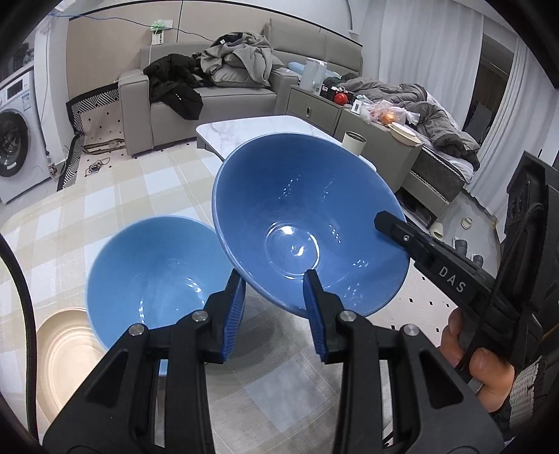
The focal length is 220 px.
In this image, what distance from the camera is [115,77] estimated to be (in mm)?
1276

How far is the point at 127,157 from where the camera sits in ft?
4.823

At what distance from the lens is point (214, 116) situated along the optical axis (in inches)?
69.74

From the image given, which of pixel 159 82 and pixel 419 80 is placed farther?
pixel 419 80

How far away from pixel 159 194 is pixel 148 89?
1.396 metres

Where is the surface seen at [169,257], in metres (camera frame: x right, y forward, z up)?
(-0.160, 0.305, -0.057)

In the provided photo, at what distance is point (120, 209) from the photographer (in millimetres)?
422

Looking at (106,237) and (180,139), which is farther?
(180,139)

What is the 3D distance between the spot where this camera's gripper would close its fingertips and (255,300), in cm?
23.4

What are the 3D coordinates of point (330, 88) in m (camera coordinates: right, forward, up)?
(0.520, 1.574, 1.163)

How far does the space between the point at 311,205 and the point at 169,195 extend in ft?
1.264

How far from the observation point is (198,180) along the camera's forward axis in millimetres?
543

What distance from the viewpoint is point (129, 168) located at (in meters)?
0.541

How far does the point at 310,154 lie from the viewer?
23.5 centimetres

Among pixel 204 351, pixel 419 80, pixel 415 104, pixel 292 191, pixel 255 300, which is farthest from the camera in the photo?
pixel 419 80

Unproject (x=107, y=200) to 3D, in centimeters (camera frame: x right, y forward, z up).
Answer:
(-42.5, 43.2, 5.2)

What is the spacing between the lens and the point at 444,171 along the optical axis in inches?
56.24

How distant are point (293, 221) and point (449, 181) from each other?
2.013 metres

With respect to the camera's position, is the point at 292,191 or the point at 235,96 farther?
the point at 235,96

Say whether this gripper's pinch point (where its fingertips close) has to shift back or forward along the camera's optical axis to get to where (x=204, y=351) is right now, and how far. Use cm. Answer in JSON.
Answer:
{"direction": "back", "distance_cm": 6.3}

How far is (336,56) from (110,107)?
346.0cm

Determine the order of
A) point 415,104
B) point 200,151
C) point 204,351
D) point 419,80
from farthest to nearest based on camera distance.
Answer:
point 419,80 → point 415,104 → point 200,151 → point 204,351

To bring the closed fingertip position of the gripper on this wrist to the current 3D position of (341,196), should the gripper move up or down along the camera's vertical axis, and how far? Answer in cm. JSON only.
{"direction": "up", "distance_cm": 6.3}

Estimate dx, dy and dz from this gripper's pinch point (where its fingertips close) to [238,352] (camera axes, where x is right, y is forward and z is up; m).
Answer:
(-0.050, 0.143, -0.162)

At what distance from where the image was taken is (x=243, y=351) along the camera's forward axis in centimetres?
27.6

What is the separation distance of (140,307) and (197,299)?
9.2 cm

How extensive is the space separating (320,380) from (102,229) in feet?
1.720
